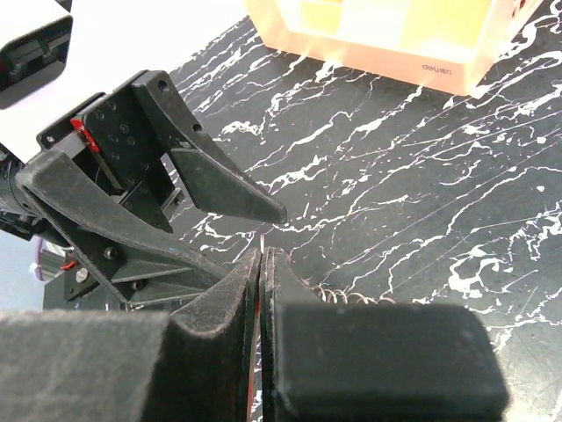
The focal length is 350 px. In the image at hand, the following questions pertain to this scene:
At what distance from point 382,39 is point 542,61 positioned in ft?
0.528

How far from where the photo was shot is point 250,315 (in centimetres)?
10.2

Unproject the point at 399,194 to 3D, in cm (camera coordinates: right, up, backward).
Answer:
(11.1, 1.8, -32.5)

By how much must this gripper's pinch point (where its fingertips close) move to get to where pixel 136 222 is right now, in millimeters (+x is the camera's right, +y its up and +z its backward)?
(-66, 12, -26)

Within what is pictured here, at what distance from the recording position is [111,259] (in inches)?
7.49

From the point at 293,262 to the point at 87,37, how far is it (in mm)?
539

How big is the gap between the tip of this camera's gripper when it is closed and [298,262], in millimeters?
189

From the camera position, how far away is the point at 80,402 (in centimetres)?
2.9

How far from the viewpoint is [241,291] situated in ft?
0.306

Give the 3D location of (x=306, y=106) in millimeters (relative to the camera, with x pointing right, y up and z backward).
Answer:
(31, 135, -434)

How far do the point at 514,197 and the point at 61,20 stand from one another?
1.064 ft

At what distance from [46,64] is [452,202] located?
30.2cm

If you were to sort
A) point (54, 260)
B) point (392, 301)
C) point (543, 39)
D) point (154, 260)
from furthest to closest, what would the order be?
point (54, 260)
point (543, 39)
point (392, 301)
point (154, 260)

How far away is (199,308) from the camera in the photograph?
81 mm

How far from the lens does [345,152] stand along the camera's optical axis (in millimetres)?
375

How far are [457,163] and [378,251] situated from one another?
10.9 cm

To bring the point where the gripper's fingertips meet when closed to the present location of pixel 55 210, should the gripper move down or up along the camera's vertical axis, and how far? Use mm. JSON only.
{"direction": "up", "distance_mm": 18}

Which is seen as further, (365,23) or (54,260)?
(54,260)

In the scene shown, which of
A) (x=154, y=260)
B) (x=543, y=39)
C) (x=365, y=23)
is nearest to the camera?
(x=154, y=260)

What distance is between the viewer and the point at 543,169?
28.1 cm

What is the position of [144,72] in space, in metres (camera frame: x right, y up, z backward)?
(-0.083, 0.086, -0.208)

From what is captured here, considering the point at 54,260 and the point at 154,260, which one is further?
the point at 54,260

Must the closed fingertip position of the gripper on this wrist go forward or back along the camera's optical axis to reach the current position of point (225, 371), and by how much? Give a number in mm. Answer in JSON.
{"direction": "back", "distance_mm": 92}

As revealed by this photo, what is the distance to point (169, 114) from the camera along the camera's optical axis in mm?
206

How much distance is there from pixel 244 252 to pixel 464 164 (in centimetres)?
23.0

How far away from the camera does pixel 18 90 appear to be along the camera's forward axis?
0.533 feet

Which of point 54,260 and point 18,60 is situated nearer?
point 18,60
